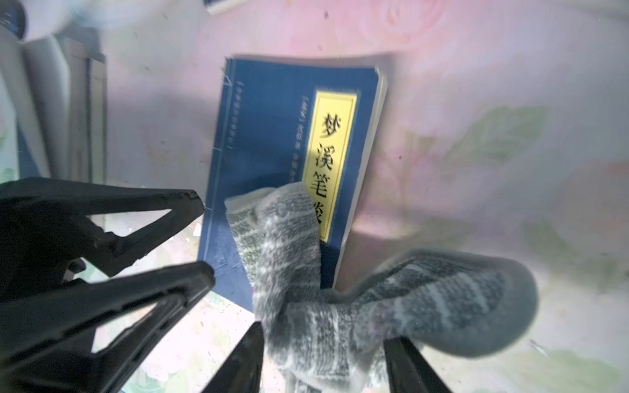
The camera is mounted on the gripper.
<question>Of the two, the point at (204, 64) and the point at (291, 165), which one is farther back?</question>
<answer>point at (204, 64)</answer>
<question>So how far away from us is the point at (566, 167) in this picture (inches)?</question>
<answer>4.8</answer>
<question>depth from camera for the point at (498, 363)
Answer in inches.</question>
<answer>5.5</answer>
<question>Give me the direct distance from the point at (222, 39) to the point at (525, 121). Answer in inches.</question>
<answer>8.9</answer>
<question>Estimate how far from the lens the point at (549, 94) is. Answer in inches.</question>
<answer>4.8</answer>
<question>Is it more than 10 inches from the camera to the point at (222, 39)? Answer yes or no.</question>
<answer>no</answer>
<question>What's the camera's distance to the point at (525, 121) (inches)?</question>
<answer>5.0</answer>
